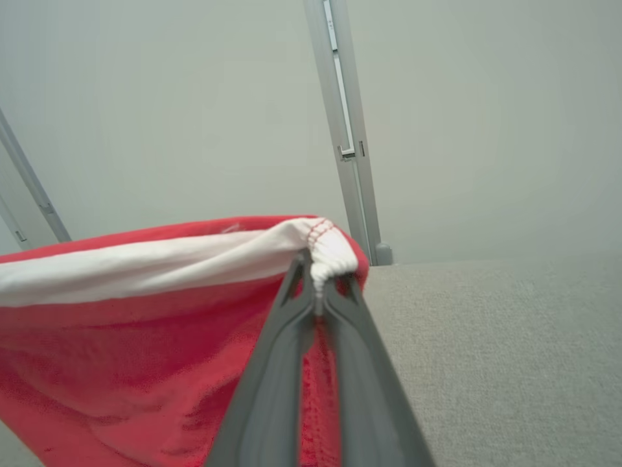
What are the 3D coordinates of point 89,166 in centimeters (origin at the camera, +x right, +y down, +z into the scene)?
(-64.6, -19.5, 90.8)

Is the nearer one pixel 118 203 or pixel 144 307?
pixel 144 307

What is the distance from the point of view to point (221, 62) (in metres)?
0.695

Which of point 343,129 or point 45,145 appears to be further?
point 45,145

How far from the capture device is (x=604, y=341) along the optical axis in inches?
11.08

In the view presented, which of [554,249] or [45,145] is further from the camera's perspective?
[45,145]

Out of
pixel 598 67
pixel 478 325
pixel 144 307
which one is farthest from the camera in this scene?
pixel 598 67

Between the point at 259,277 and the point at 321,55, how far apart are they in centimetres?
65.3

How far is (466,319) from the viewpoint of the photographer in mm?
341

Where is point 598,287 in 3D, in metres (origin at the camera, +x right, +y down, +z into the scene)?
(0.318, 0.059, 0.347)

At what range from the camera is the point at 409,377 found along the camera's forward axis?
0.289 metres

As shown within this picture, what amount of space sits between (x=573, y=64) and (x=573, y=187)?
0.234 metres

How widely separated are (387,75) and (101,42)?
672 mm

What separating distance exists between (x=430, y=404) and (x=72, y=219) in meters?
1.176

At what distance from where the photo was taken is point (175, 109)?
2.520 ft

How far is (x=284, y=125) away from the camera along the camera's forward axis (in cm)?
72.7

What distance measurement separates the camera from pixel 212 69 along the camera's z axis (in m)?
0.705

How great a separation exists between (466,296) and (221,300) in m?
0.332

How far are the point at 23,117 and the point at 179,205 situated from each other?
21.04 inches

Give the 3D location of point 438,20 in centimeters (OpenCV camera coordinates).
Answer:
(23.4, -39.1, 57.8)

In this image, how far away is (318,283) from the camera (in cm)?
8.9

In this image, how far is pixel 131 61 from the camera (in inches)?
29.01

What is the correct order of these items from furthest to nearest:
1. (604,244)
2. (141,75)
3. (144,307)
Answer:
(141,75) > (604,244) > (144,307)
